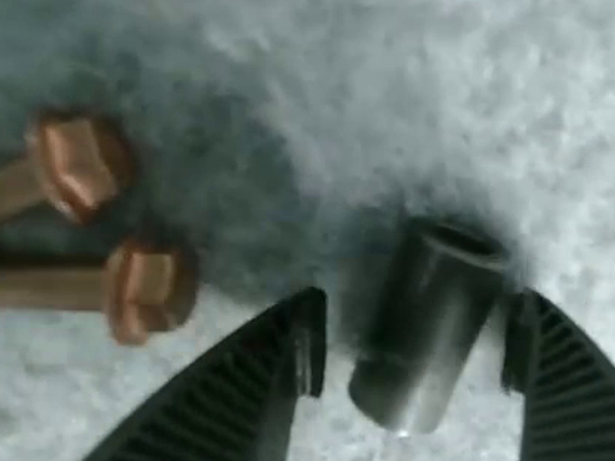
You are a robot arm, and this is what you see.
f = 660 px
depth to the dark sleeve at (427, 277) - 4 in.
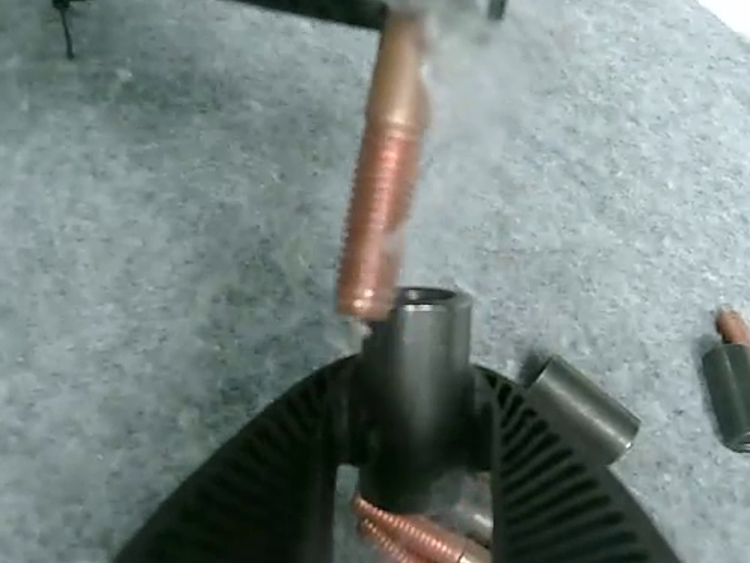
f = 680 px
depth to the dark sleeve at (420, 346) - 4 in.
